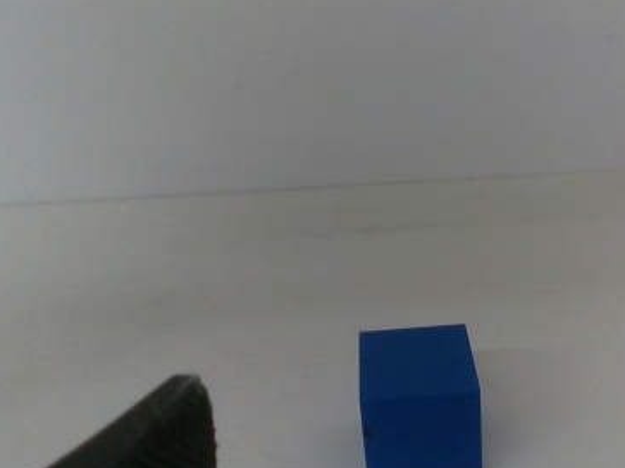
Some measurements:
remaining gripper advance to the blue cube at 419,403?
Approximately 6.7 in.
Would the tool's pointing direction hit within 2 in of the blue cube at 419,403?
no
